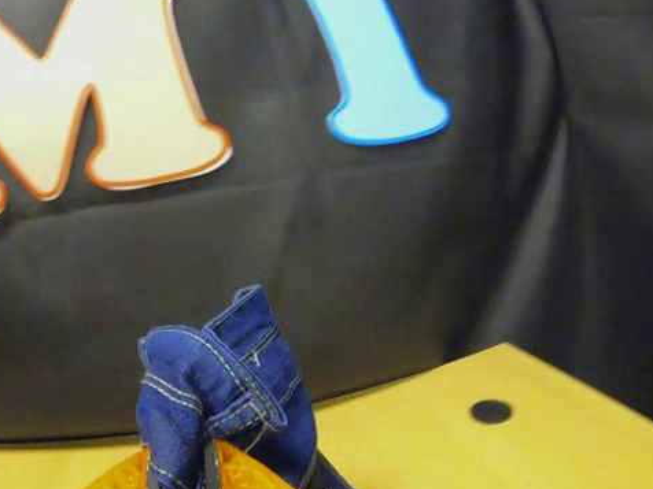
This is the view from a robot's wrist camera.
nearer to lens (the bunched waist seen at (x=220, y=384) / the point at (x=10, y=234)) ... the bunched waist seen at (x=220, y=384)
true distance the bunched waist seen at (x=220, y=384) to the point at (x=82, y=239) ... 410 mm
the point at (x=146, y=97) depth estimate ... 462 mm
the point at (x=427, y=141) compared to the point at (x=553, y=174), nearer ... the point at (x=427, y=141)
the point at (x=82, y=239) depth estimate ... 458 mm
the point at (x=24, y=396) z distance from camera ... 472 mm
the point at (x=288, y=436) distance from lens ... 154 mm
